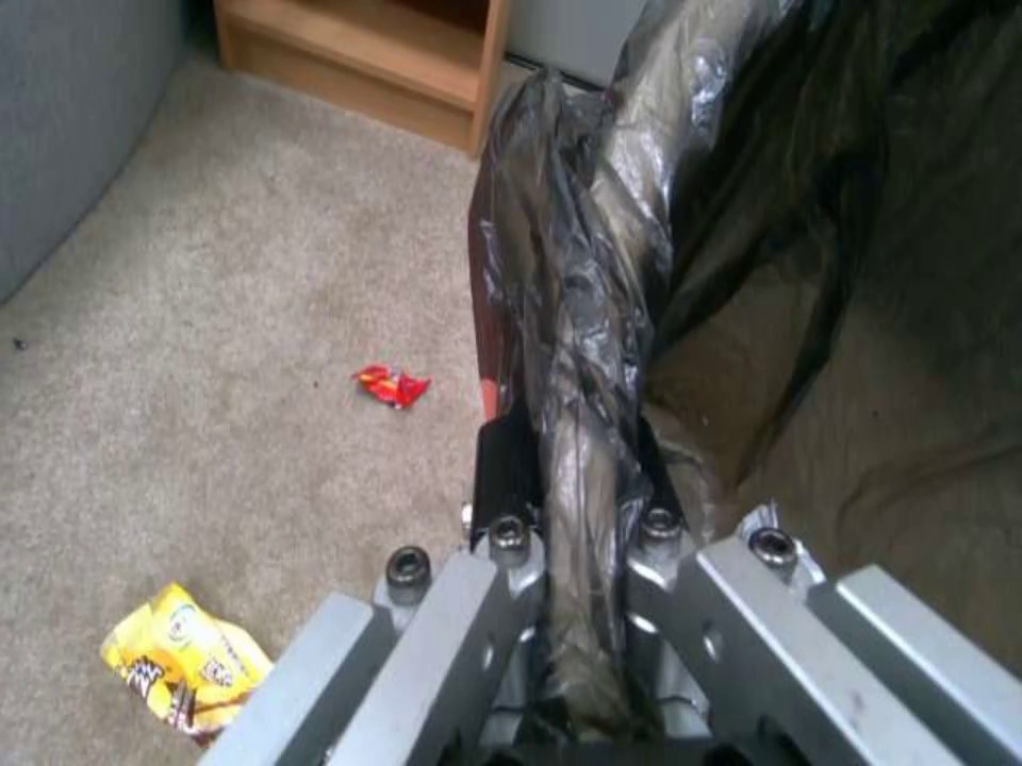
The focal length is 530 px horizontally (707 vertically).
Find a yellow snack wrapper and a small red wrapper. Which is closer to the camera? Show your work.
Yellow snack wrapper: at (193, 663), depth ≈ 37.0 cm
Small red wrapper: at (399, 389), depth ≈ 55.3 cm
Comparison: 37.0 < 55.3
Closer: yellow snack wrapper
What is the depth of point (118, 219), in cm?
56.9
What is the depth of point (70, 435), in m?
0.436
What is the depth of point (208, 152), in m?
0.667
